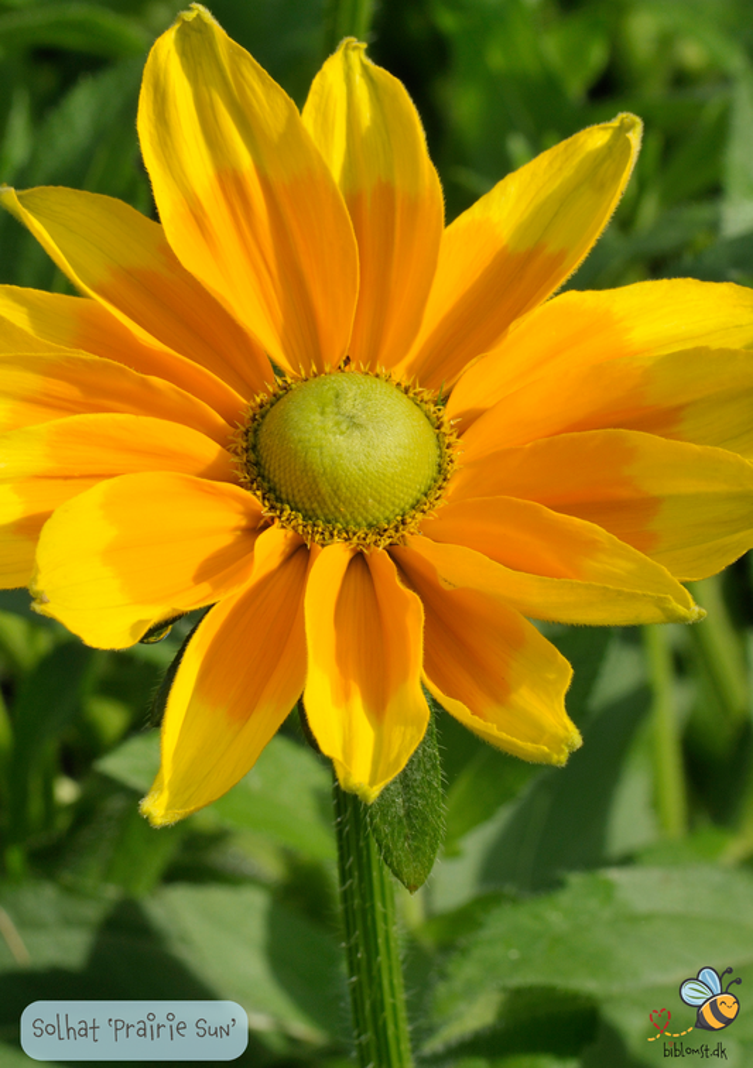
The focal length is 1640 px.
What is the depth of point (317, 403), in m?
0.205
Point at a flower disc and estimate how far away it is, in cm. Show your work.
Pixel: (346, 451)
Edges: (249, 442), (440, 459)
Size in the image = sqrt((440 - 249)^2 + (459 - 442)^2) = 192 px
Physical size: about 2.4 cm
Depth = focal length * physical size / size in the image = 1640 * 2.4 / 192 = 20.5 cm
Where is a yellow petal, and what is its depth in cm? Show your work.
Pixel: (246, 194)
Edges: (170, 30), (328, 363)
Size in the image = sqrt((328 - 170)^2 + (363 - 30)^2) = 369 px
Physical size: about 4.7 cm
Depth = focal length * physical size / size in the image = 1640 * 4.7 / 369 = 20.9 cm
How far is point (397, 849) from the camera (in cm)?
18.5
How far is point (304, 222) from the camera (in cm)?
21.0
